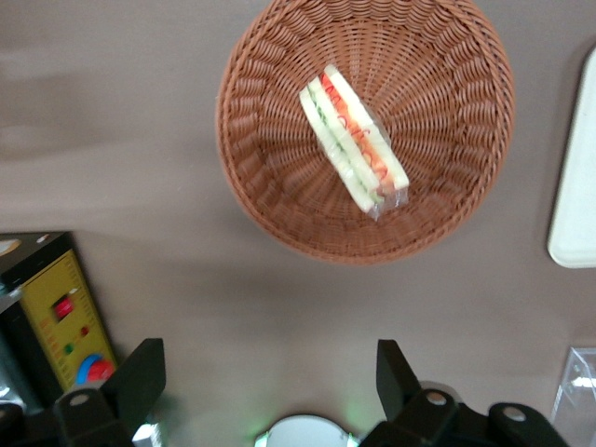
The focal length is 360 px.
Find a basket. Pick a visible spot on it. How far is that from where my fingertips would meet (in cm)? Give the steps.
Where the fingertips would meet: at (273, 344), depth ≈ 16.3 cm
Basket: at (279, 185), depth ≈ 43.5 cm
Ahead = object depth - fingertip depth = 43.5 - 16.3 = 27.2 cm
Right of the fingertips ≈ -1.3 cm
Down from the fingertips ≈ -10.4 cm
Straight-line distance = √(ahead² + right² + down²) = √(27.2² + (-1.3)² + (-10.4)²) = 29.1 cm
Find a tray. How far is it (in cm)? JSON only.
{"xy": [574, 185], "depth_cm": 41.6}
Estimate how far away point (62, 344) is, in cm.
47.0
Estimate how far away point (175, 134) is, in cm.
43.1
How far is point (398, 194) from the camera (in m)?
0.311
